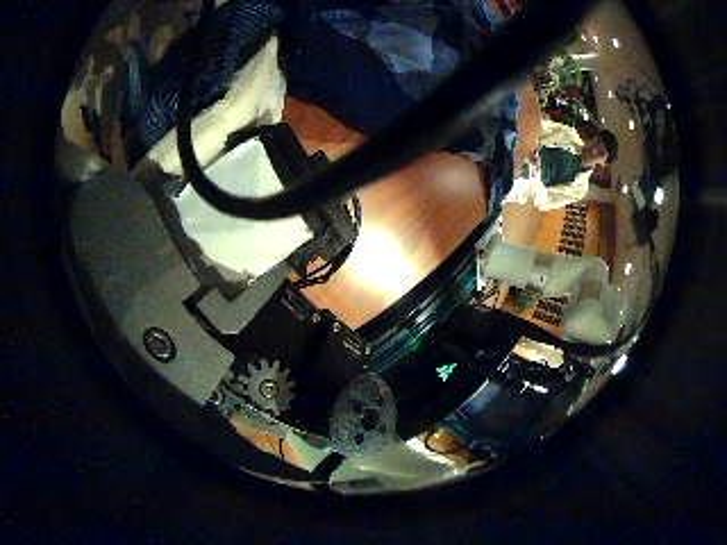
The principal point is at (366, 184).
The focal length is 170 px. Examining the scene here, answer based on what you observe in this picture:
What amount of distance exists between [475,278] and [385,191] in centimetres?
39.1

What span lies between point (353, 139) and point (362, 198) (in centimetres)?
4.3

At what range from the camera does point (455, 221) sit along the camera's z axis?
0.183 meters

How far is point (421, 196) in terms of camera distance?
6.05 inches

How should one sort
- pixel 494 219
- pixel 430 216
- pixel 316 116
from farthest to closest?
pixel 494 219
pixel 430 216
pixel 316 116

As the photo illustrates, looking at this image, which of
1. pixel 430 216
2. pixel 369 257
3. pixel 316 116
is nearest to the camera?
pixel 316 116

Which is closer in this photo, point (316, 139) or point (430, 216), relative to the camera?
point (316, 139)

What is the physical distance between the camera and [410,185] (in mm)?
146

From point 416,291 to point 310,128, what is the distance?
315 millimetres

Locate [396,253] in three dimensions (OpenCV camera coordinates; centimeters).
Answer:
(2.7, 6.2, 14.5)

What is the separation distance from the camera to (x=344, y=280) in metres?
0.124

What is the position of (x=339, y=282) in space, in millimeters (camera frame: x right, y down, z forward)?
(-21, 77, 122)

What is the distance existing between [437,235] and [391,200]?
7.4 centimetres

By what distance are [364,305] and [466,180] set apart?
0.175 meters

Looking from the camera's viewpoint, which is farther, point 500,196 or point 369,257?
point 500,196

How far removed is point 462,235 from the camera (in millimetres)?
194

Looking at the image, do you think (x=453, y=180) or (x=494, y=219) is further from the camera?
(x=494, y=219)

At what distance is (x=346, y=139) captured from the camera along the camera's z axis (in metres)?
0.117

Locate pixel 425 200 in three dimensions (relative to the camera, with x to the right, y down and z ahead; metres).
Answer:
(0.056, 0.016, 0.157)

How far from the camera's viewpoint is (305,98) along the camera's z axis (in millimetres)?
101

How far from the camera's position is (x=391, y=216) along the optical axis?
0.459ft

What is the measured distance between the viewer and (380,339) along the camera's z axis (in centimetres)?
21.8

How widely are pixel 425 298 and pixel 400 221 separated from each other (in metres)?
0.216
